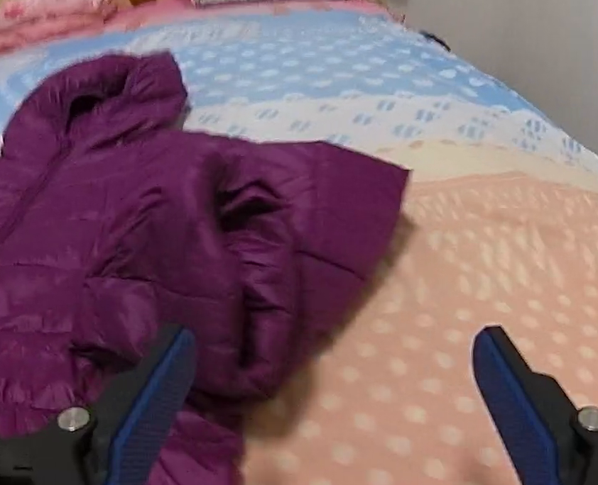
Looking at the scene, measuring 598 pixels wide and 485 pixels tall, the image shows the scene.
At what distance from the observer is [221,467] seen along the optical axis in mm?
138

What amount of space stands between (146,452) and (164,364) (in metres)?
0.021

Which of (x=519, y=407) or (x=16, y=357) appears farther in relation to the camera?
(x=16, y=357)

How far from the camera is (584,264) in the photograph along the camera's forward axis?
0.235 meters

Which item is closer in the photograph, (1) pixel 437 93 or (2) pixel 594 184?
(2) pixel 594 184

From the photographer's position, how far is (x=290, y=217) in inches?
8.39

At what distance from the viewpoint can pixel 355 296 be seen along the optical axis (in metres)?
0.210

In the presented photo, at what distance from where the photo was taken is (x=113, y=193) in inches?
11.46

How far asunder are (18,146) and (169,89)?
0.583 ft

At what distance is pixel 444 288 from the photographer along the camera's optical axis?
23.2 centimetres

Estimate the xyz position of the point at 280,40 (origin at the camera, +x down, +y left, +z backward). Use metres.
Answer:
(-0.367, 0.038, -0.731)

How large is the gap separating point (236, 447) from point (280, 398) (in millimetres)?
38

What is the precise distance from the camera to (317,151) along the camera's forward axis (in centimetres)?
24.4

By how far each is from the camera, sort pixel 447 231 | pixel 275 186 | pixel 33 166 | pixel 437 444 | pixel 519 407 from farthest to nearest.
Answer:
pixel 33 166 > pixel 447 231 > pixel 275 186 > pixel 437 444 > pixel 519 407

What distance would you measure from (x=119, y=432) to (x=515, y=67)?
5.880 ft

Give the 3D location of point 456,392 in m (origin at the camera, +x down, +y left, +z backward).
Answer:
(0.068, -0.069, -0.177)

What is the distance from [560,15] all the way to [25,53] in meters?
1.619

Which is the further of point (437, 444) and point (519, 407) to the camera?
point (437, 444)

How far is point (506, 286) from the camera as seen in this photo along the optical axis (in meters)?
0.228

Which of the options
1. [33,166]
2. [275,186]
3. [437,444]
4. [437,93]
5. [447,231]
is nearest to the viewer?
[437,444]

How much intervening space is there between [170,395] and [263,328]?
0.082 meters

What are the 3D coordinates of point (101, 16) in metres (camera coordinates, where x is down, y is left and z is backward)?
(-0.691, 0.633, -1.127)

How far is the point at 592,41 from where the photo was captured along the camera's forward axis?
98.6 centimetres
